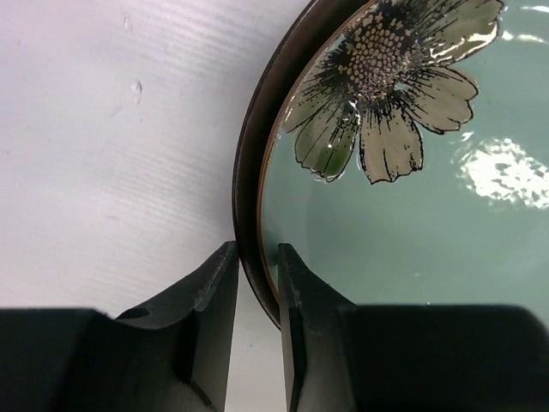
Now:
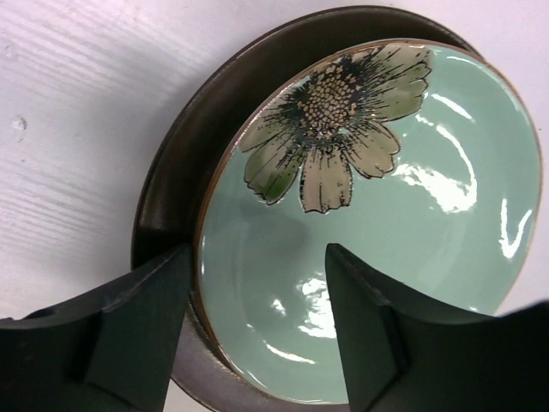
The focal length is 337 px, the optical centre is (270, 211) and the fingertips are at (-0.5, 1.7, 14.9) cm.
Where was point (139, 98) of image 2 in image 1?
[232, 53]
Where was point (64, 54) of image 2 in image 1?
[168, 18]
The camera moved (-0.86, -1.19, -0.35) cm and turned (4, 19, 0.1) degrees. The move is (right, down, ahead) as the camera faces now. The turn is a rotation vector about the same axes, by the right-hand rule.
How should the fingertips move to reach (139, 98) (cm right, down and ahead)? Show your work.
In image 1: (232, 53)
Lens distortion: small
With the camera's turn undone = (232, 53) rotated by (-4, -19, -0.1) degrees = (113, 67)
Shift in y = 67 - 98 = -31 px
Pixels from centre = 67 - 211 = -144 px
Depth = (focal length · move down - pixels from centre · move ahead) / shift = (337 · (-1.19) - (-144) · (-0.35)) / (-31) = (-401.03 - 50.4) / (-31) = -451.43 / (-31) = 14.6 cm
Right of the camera = (x - centre x) · depth / focal length = (139 - 270) · 14.6 / 337 = -5.7 cm
Down from the camera = (y - centre y) · depth / focal length = (98 - 211) · 14.6 / 337 = -4.9 cm
Offset = (right, down, depth) - fingertips = (-5.7, -4.9, 14.6) - (-0.5, 1.7, 14.9) = (-5.2, -6.6, -0.3) cm
Would closing now pinch that exact spot? no
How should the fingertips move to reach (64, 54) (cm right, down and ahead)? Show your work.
In image 1: (168, 18)
Lens distortion: small
With the camera's turn undone = (168, 18) rotated by (-4, -19, -0.1) degrees = (34, 18)
Shift in y = 18 - 54 = -36 px
Pixels from centre = 18 - 211 = -193 px
Depth = (focal length · move down - pixels from centre · move ahead) / shift = (337 · (-1.19) - (-193) · (-0.35)) / (-36) = (-401.03 - 67.55) / (-36) = -468.58 / (-36) = 13.0 cm
Right of the camera ≈ -8.1 cm
Down from the camera ≈ -6.2 cm
Offset = (right, down, depth) - fingertips = (-8.1, -6.2, 13.0) - (-0.5, 1.7, 14.9) = (-7.6, -7.9, -1.9) cm
Would closing now pinch that exact spot? no
